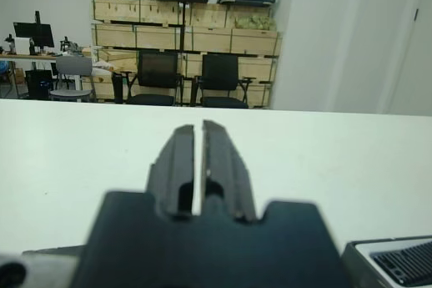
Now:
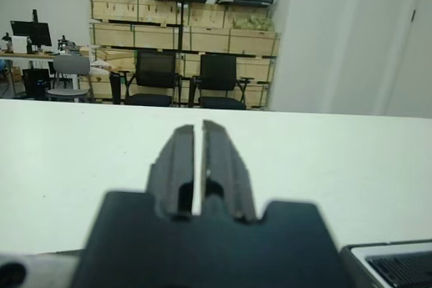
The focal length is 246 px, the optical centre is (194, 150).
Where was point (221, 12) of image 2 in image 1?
[223, 12]
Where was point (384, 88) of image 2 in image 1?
[387, 87]
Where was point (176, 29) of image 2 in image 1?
[178, 29]
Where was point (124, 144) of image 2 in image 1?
[126, 142]
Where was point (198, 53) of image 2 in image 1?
[199, 53]
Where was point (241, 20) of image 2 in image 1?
[243, 20]
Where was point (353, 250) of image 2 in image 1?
[357, 247]
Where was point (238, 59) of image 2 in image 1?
[240, 59]
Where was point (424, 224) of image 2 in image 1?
[426, 221]
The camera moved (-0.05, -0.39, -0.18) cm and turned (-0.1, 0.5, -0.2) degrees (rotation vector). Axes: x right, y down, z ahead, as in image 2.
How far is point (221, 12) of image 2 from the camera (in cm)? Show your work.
Same point in image 1: (223, 12)
Lens distortion: small
Without the rotation = (223, 12) rotated by (0.1, -0.5, 0.2) degrees = (221, 12)
Disparity in x = 221 − 221 = 0 px, too small to triangulate
Depth by eye ≈ 279.5 cm
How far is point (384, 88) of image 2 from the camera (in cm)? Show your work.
Same point in image 1: (387, 87)
Lens distortion: small
Without the rotation = (387, 87) rotated by (0.1, -0.5, 0.2) degrees = (384, 88)
Disparity in x = 384 − 384 = 0 px, too small to triangulate
Depth by eye ≈ 239.7 cm
